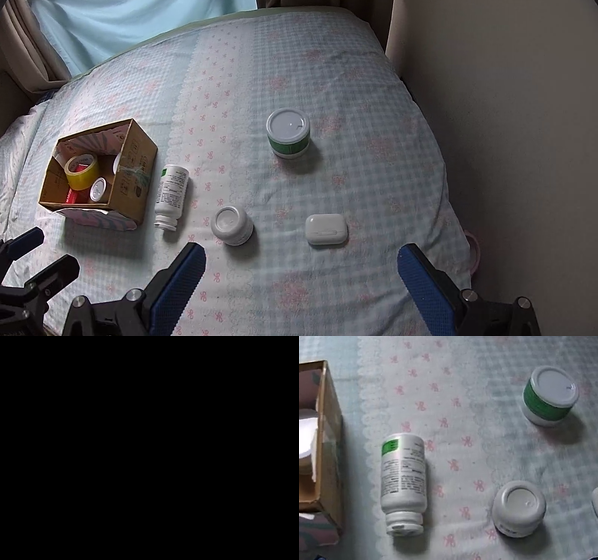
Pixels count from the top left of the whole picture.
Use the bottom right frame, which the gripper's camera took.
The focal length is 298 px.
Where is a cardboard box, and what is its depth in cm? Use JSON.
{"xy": [322, 449], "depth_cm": 24.7}
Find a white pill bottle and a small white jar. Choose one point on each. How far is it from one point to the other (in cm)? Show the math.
White pill bottle: pixel (404, 478), depth ≈ 29.8 cm
Small white jar: pixel (518, 509), depth ≈ 29.4 cm
Offset across the image ≈ 12.0 cm
Depth offset = 29.8 - 29.4 = 0.4 cm
Straight-line distance = √(offset across the image² + depth offset²) = √(12.0² + 0.4²) = 12.0 cm
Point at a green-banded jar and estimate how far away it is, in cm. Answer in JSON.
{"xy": [549, 396], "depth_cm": 35.3}
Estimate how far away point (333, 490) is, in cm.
27.6
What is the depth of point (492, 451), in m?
0.370
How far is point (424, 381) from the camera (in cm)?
40.6
